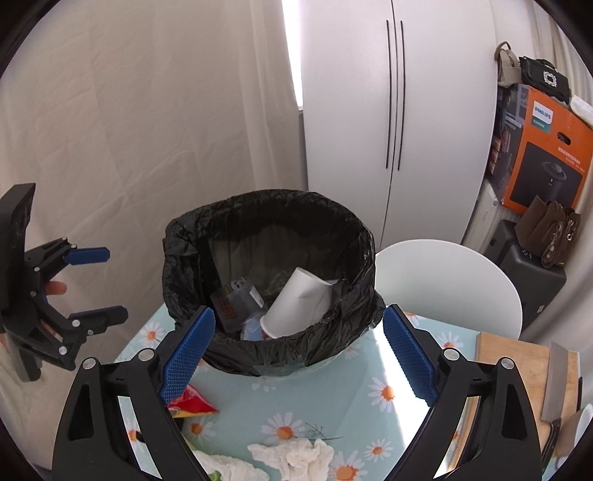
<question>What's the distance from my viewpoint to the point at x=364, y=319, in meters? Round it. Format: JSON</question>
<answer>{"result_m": 0.18}</answer>
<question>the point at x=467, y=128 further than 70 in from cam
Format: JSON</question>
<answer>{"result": false}</answer>
